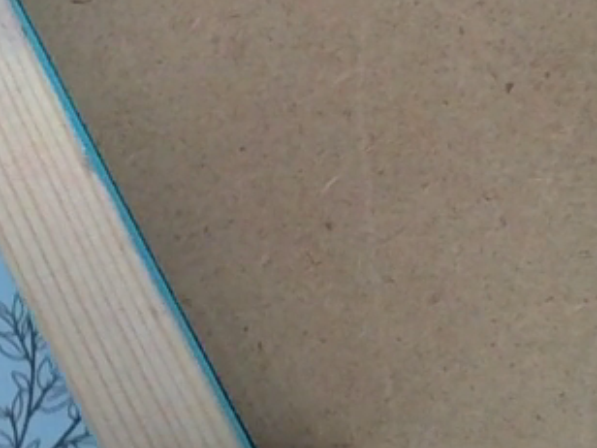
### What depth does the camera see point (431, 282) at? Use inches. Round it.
It's roughly 4 in from the lens.

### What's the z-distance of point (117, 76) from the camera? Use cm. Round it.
Depth: 11 cm.

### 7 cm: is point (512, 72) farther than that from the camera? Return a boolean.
true

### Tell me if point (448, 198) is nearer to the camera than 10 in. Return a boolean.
true

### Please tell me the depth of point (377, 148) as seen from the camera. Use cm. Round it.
I'd estimate 11 cm.

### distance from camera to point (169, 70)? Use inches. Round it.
That's 4 in.

